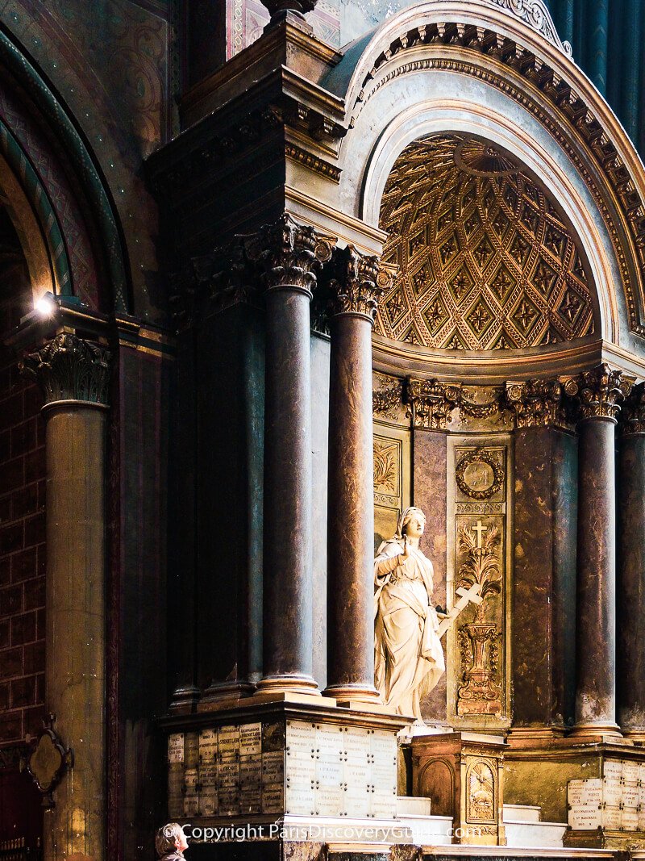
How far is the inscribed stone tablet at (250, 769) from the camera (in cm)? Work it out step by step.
Edge pixels: (250, 754), (250, 783)
Physical size ~ 23.2 cm
Apparent size = 783 - 754 = 29 px
Focal length ~ 1470 px
Distance from the camera = focal length * physical size / apparent size = 1470 * 23.2 / 29 = 1176.0 cm
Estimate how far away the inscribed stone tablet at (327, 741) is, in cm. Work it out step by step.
Edge pixels: (331, 725), (331, 761)
Physical size ~ 29.3 cm
Apparent size = 761 - 725 = 36 px
Distance from the camera = focal length * physical size / apparent size = 1470 * 29.3 / 36 = 1196.4 cm
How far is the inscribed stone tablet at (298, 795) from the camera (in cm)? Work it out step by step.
Edge pixels: (303, 779), (303, 815)
Physical size ~ 28.0 cm
Apparent size = 815 - 779 = 36 px
Distance from the camera = focal length * physical size / apparent size = 1470 * 28.0 / 36 = 1143.3 cm
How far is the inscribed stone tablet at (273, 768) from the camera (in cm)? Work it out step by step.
Edge pixels: (273, 751), (273, 782)
Physical size ~ 24.2 cm
Apparent size = 782 - 751 = 31 px
Distance from the camera = focal length * physical size / apparent size = 1470 * 24.2 / 31 = 1147.5 cm
